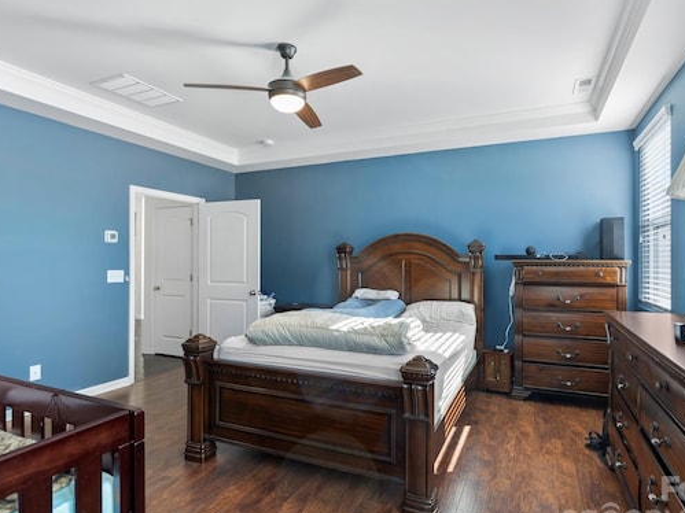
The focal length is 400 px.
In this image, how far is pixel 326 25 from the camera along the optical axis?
2.47 metres

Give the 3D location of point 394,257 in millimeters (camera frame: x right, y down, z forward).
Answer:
(583, 9, 4330)

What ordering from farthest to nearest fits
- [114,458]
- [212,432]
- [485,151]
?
[485,151] > [212,432] > [114,458]

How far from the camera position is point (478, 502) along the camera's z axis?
203cm

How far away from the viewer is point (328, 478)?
2.31 m

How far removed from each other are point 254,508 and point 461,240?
3.20m

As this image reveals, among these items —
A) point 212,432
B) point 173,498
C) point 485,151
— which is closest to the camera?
point 173,498

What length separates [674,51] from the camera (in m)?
2.33

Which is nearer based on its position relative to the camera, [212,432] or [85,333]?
[212,432]

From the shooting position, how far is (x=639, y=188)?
11.6 ft

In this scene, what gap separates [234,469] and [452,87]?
10.6 ft

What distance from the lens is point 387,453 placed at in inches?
80.1

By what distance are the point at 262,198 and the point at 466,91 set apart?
312cm

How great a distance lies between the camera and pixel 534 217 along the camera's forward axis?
3974 mm

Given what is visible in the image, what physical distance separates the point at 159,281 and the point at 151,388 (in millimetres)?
1918

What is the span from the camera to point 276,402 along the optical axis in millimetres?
2341

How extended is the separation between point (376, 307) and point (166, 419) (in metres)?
1.98

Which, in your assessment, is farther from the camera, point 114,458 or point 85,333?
point 85,333

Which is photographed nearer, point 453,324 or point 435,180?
point 453,324

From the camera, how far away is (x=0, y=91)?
3.12 meters

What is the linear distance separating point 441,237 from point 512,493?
8.95 ft

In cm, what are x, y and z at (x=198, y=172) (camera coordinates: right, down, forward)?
(-180, -106, 514)

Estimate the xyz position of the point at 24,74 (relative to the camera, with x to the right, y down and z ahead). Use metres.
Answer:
(-2.41, -1.38, 3.19)
